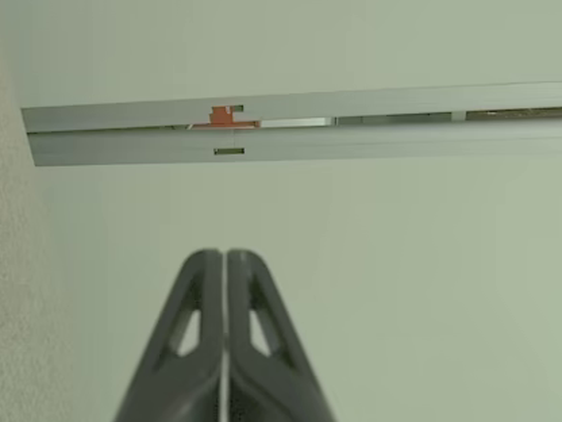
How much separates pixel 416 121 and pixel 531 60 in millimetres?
125

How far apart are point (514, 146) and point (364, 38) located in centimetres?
20.8

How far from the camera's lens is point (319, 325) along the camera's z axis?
2.849ft

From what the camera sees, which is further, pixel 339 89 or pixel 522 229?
pixel 522 229

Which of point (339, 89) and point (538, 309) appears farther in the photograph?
point (538, 309)

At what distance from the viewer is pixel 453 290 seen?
83.9 centimetres

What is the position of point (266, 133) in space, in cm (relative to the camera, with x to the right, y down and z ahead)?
(-1.7, -8.8, 73.8)

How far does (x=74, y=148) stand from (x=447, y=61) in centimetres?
41.9

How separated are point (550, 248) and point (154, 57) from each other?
510 mm

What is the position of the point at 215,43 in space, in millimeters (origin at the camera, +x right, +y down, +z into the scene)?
(-69, -175, 686)

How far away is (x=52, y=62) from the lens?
0.687 meters

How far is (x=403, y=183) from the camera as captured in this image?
0.770 metres

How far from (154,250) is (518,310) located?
464 mm

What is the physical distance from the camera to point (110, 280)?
834 millimetres

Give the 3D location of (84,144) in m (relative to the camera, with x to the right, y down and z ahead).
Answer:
(-0.227, -0.079, 0.740)

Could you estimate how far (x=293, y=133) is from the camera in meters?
0.738

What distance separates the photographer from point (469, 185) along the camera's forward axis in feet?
2.530

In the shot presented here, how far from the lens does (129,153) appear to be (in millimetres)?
749

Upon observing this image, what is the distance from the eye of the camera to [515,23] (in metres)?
0.679

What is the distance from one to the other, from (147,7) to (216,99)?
0.394ft
